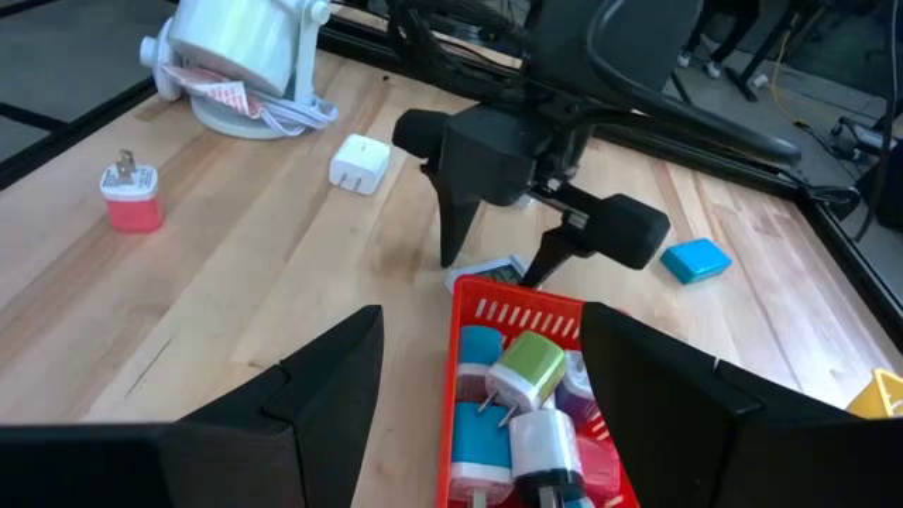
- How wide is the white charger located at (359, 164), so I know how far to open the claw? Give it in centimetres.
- 4.0cm
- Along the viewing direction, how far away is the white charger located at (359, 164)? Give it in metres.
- 0.373m
